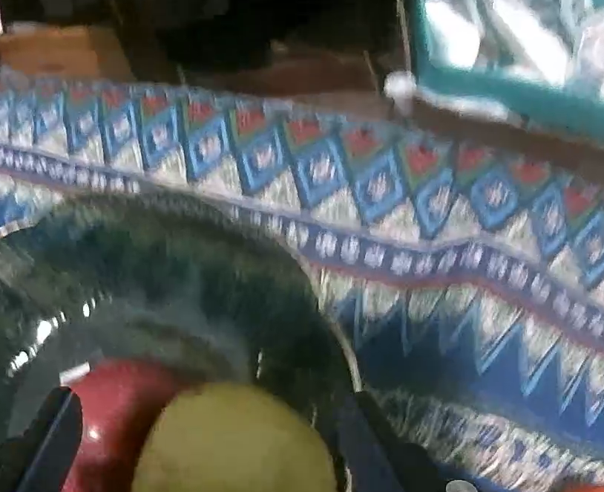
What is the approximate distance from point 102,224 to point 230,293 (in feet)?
0.28

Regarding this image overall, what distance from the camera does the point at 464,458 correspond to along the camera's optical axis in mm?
167

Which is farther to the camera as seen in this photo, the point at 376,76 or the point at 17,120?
the point at 376,76

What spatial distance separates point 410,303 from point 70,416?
0.17m

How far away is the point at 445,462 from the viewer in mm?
165

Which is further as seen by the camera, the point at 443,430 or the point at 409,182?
the point at 409,182

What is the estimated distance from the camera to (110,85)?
31.4 cm

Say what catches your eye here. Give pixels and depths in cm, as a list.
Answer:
- plate [106,261]: 23.4 cm
- apple [115,419]: 14.8 cm

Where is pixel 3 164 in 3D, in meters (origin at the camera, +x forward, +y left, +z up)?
(0.303, 0.232, 0.070)

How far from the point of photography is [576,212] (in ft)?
0.73

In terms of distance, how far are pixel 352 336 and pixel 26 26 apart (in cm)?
88.3

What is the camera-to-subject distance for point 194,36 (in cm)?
68.6

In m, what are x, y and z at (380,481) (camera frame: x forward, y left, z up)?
(0.083, -0.018, -0.046)

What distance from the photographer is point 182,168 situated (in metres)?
0.28

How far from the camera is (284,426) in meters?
0.13

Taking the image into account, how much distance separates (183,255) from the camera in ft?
0.72

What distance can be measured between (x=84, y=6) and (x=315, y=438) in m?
0.57

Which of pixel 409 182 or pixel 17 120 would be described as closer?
pixel 409 182
